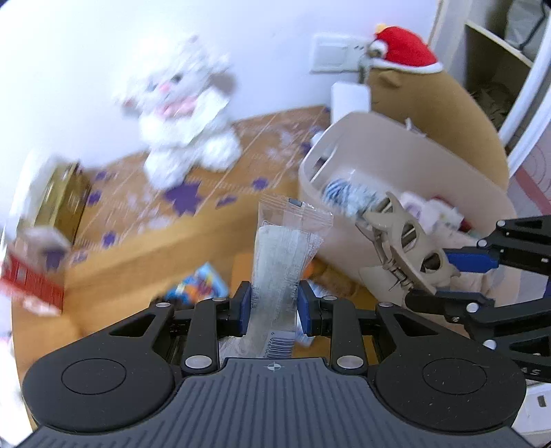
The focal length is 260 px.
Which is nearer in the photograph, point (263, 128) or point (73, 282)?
point (73, 282)

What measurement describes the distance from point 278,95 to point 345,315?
49.7 cm

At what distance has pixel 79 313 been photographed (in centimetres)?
26.1

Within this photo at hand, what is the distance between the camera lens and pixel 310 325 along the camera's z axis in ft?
0.321

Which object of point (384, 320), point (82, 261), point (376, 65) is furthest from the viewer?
point (376, 65)

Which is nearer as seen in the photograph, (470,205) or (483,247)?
(483,247)

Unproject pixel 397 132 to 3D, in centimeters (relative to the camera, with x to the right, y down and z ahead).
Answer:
(17.6, -13.6, 32.4)

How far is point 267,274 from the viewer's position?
0.136 meters

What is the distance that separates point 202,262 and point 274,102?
1.184 ft

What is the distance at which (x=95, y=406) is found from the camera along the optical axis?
3.7 centimetres

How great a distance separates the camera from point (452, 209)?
32.9 cm

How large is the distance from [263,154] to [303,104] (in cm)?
19.4

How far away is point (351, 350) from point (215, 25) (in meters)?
0.445

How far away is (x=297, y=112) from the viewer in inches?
20.28

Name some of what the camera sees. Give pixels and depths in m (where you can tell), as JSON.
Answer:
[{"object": "clear plastic sachet", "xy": [281, 272]}, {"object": "colourful flat packet", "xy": [203, 288], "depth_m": 0.275}, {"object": "red hat", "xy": [406, 52], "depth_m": 0.375}]

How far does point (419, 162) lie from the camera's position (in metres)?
0.334

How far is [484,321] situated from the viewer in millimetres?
90

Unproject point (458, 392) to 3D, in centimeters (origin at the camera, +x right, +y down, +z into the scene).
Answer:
(4.4, 4.0, 4.0)
